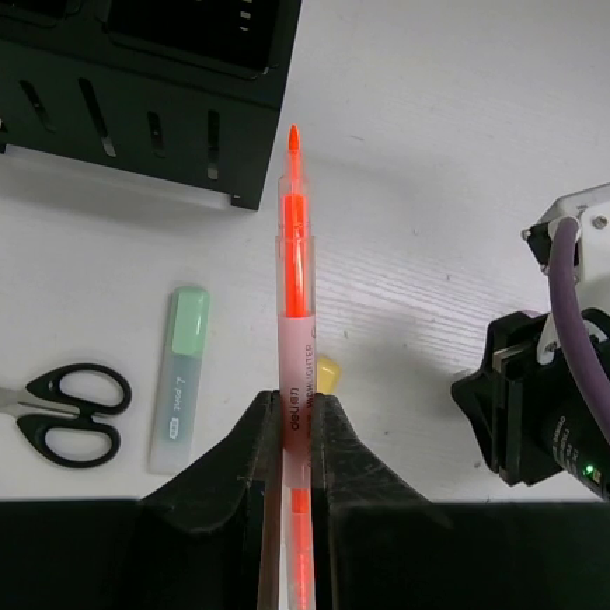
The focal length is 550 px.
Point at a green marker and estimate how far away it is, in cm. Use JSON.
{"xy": [180, 379], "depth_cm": 34.8}
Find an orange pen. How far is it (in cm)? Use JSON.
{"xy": [295, 281], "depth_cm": 13.3}
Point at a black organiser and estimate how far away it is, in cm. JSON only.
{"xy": [110, 70], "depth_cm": 25.0}
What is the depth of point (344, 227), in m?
0.395
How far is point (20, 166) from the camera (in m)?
0.357
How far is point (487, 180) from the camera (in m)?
0.423
